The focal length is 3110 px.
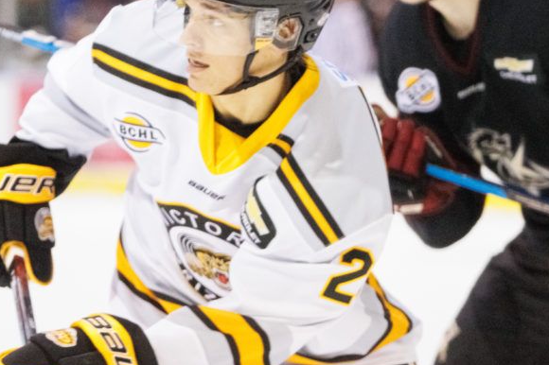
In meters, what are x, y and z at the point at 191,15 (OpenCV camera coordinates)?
(-0.11, -0.22, 4.06)

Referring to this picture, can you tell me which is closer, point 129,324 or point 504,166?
point 129,324

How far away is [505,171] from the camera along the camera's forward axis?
5.35m

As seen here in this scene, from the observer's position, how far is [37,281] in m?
4.71

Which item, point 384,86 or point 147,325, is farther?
point 384,86

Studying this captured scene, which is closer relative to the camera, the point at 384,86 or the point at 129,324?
the point at 129,324

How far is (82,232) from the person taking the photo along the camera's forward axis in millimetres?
14543

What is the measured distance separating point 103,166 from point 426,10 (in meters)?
13.1

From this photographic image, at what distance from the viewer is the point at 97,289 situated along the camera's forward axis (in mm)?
11418

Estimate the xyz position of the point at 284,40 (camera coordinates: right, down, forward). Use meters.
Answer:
(0.01, -0.19, 4.07)

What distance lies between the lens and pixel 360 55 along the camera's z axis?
57.8ft

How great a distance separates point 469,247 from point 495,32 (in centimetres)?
866

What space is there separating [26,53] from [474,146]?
1456 centimetres

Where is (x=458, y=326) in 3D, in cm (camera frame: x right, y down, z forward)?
(31, 25, 531)

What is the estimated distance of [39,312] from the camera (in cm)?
1050

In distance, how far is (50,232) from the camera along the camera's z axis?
15.5 ft

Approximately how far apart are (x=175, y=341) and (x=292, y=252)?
0.64ft

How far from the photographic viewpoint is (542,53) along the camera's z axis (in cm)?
495

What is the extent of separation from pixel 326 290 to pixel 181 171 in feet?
1.14

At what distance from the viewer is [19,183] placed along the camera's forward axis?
182 inches

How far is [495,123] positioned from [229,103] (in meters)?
1.13
